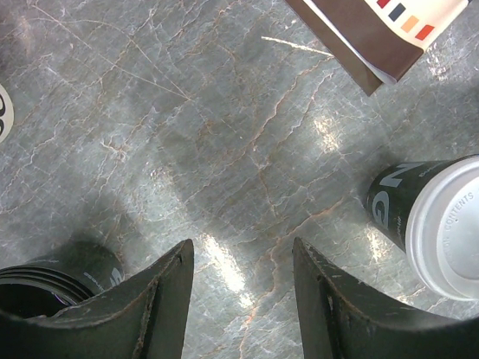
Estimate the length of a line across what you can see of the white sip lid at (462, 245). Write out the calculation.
Actual size ≈ 8.4 cm
Edge pixels: (462, 160), (462, 299)
Apparent size = 299 − 160 = 139 px
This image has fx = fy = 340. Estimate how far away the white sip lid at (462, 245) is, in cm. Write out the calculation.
Depth = focal length × actual size ÷ apparent size = 340 × 8.4 ÷ 139 = 20.5 cm
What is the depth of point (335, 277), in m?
0.099
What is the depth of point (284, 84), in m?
0.274
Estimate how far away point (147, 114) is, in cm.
26.8
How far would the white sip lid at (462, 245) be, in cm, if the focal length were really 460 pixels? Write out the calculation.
Depth = focal length × actual size ÷ apparent size = 460 × 8.4 ÷ 139 = 27.8 cm
